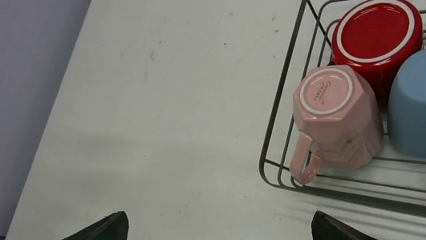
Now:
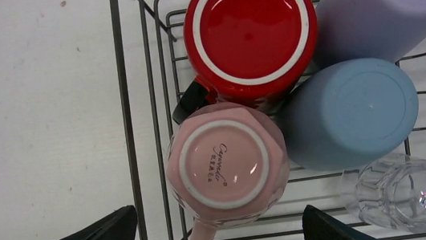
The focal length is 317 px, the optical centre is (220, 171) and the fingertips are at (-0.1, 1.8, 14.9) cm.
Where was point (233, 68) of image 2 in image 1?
[356, 52]
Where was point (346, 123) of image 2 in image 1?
[413, 82]
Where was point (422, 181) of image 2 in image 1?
out of view
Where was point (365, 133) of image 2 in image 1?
[424, 90]
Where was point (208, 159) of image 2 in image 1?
[318, 88]
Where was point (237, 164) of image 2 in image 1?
[333, 93]
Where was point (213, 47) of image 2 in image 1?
[346, 40]
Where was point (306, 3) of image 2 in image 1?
[414, 14]
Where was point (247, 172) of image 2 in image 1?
[338, 97]
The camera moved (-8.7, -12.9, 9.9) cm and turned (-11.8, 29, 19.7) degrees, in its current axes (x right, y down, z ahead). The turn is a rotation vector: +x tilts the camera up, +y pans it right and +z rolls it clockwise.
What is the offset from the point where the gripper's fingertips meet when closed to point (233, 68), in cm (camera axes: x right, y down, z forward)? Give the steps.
In image 1: (356, 52)
Lens distortion: small
Corrected for the turn = (356, 52) rotated by (11.8, -29, -19.7) degrees = (134, -36)
Parallax in y = -36 − 68 = -104 px
Pixels from centre = -36 − 171 = -207 px
Depth = (focal length × move down − pixels from centre × move ahead) / parallax = (317 × (-12.9) − (-207) × 9.9) / (-104) = (-4089.3 − (-2049.3)) / (-104) = -2040 / (-104) = 19.6 cm
Right of the camera = (x − centre x) × depth / focal length = (233 − 220) × 19.6 / 317 = 0.8 cm
Down from the camera = (y − centre y) × depth / focal length = (68 − 171) × 19.6 / 317 = -6.4 cm
Offset = (right, down, depth) − fingertips = (0.8, -6.4, 19.6) − (-0.1, 1.8, 14.9) = (0.9, -8.2, 4.7) cm
Is that point where the fingertips would close? no
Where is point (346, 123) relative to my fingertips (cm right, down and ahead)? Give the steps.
In image 1: (413, 82)
Lens distortion: small
Corrected for the turn = (413, 82) rotated by (11.8, -29, -19.7) degrees = (195, -9)
Parallax in x = 195 − 346 = -151 px
Pixels from centre = 195 − 220 = -25 px
Depth = (focal length × move right − pixels from centre × move ahead) / parallax = (317 × (-8.7) − (-25) × 9.9) / (-151) = (-2757.9 − (-247.5)) / (-151) = -2510.4 / (-151) = 16.6 cm
Right of the camera = (x − centre x) × depth / focal length = (346 − 220) × 16.6 / 317 = 6.6 cm
Down from the camera = (y − centre y) × depth / focal length = (123 − 171) × 16.6 / 317 = -2.5 cm
Offset = (right, down, depth) − fingertips = (6.6, -2.5, 16.6) − (-0.1, 1.8, 14.9) = (6.7, -4.3, 1.7) cm
Is that point where the fingertips would close? no
